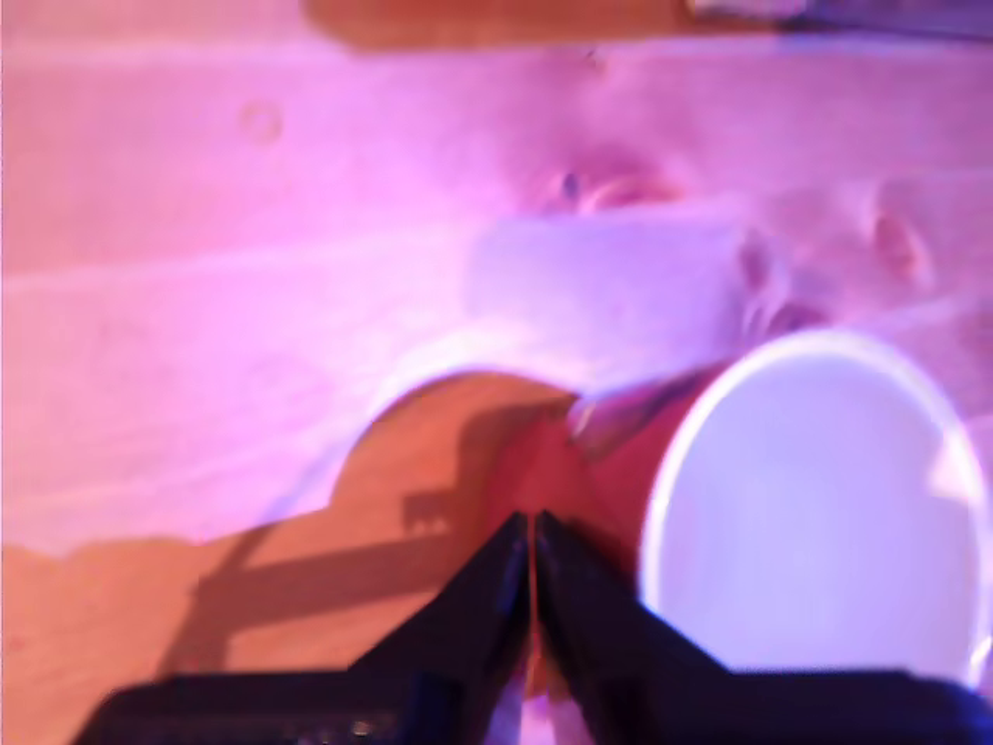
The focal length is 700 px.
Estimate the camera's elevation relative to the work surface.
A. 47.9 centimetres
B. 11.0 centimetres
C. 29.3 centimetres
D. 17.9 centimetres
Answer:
D. 17.9 centimetres
